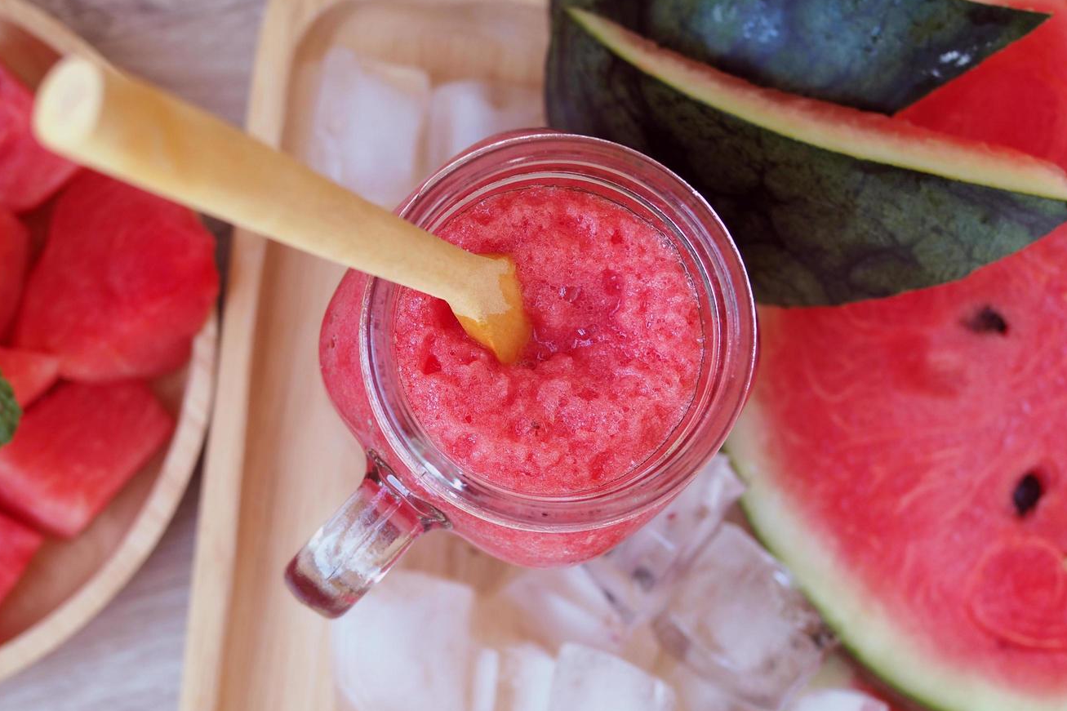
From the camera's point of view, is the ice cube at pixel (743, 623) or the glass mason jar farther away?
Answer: ice cube
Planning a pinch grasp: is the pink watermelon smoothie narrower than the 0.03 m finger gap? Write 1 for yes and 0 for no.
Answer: 0
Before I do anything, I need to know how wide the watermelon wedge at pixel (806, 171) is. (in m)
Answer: 0.041
